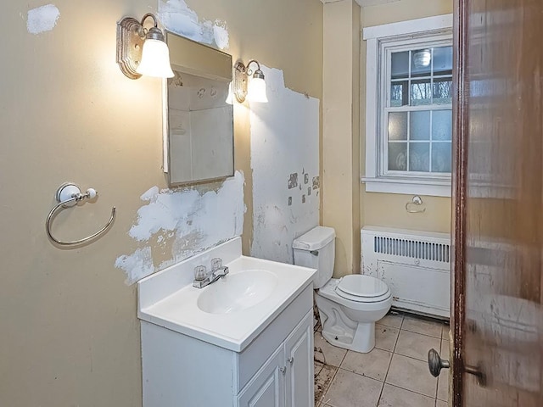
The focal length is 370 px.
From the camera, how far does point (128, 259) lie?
4.16ft

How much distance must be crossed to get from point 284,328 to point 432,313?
178 cm

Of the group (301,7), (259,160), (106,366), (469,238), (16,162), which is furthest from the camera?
(301,7)

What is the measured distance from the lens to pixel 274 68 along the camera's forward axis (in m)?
2.10

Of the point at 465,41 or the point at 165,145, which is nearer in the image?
the point at 465,41

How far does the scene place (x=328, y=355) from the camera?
7.91 feet

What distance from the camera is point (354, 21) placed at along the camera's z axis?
276 centimetres

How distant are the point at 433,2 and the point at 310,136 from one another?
1.29m

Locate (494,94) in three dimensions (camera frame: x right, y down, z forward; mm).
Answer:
(293, -144, 489)

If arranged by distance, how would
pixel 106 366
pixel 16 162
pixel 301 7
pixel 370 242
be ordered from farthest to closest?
pixel 370 242 → pixel 301 7 → pixel 106 366 → pixel 16 162

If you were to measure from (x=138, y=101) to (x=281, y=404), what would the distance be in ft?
4.07

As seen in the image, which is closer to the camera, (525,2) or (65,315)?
(525,2)

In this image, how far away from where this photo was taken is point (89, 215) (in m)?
1.13

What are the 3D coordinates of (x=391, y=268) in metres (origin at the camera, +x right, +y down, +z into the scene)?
(0.92, 0.50, 2.84)

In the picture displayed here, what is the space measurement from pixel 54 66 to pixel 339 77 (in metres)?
2.17

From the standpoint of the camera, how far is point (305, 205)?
2605mm

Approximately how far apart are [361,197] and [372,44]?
1.19 m

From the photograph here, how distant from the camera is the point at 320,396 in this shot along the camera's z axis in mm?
2031

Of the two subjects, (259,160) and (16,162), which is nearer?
(16,162)

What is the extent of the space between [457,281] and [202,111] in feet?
3.86

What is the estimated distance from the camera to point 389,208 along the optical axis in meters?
2.96

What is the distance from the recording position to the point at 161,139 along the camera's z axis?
137 centimetres

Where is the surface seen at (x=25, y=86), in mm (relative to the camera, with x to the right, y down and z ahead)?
(-630, -299, 953)
